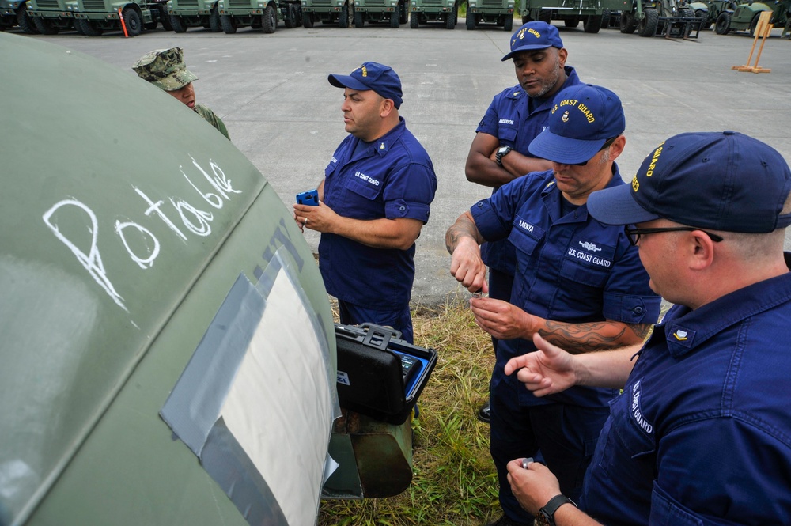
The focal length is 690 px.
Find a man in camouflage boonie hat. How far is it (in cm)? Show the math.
Location: (175, 81)
Edge pixels: (146, 53), (230, 138)
Span in the image = √((230 − 146)² + (138 − 53)²) = 120 px
Real span ≈ 45.8 cm
Distance = focal length × real span ÷ span in the image = 690 × 45.8 ÷ 120 = 263.3 cm
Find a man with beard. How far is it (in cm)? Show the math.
Location: (515, 135)
Edge pixels: (480, 417), (540, 21)
Span in the image = √((540 − 480)² + (417 − 21)²) = 401 px
Real span ≈ 138.7 cm
Distance = focal length × real span ÷ span in the image = 690 × 138.7 ÷ 401 = 238.7 cm
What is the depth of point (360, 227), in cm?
209.3
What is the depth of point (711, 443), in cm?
103.4
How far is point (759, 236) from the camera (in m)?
1.127
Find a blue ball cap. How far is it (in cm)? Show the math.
Location: (579, 124)
Edge pixels: (539, 157), (616, 95)
Span in the image = √((616 − 539)² + (157 − 95)²) = 99 px
Real span ≈ 23.8 cm
Distance = focal length × real span ÷ span in the image = 690 × 23.8 ÷ 99 = 165.9 cm
